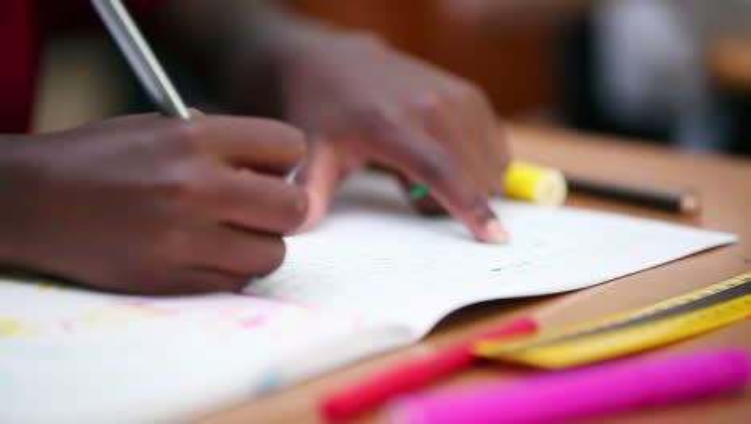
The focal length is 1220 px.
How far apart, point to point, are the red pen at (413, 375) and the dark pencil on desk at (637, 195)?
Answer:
roughly 29.1 centimetres
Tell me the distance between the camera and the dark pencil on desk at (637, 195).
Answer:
Depth: 67.6 centimetres.
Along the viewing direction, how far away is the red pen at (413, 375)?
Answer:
Roughly 42.5 centimetres from the viewpoint.
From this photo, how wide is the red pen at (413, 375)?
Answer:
Probably around 0.9 centimetres.
